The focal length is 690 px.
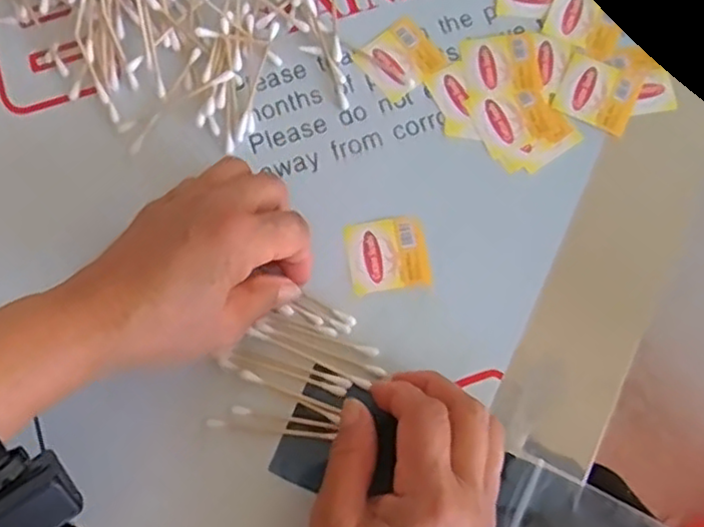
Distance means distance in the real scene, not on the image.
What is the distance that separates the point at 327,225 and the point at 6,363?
0.581ft

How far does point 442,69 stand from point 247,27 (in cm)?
11.8

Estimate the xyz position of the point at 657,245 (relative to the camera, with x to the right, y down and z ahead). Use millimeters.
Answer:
(163, -9, 368)

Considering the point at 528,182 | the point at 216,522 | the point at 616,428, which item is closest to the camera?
the point at 216,522

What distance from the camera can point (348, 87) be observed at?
0.400m

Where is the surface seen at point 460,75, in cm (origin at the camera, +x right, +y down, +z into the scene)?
(6.4, -11.0, 40.3)

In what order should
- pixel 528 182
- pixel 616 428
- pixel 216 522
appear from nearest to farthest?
pixel 216 522
pixel 528 182
pixel 616 428

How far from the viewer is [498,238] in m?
0.377

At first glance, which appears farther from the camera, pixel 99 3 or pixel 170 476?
pixel 99 3

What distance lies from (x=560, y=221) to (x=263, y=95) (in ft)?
0.598

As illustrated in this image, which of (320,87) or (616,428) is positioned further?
(616,428)

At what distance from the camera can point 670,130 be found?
392 millimetres

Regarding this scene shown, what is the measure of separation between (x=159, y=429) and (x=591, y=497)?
219 mm

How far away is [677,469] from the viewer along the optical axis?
0.766 metres

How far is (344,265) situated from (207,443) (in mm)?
117

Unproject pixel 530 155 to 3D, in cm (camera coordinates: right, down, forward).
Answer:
(10.0, -6.1, 38.9)

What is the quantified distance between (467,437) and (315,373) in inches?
3.59

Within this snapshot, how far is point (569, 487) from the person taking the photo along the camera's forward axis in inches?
13.38

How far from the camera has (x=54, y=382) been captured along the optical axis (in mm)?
272

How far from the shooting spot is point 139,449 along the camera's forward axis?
0.355 metres

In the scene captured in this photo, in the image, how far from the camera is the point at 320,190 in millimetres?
385

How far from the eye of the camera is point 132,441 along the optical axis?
356 mm

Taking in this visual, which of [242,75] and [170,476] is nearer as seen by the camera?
[170,476]
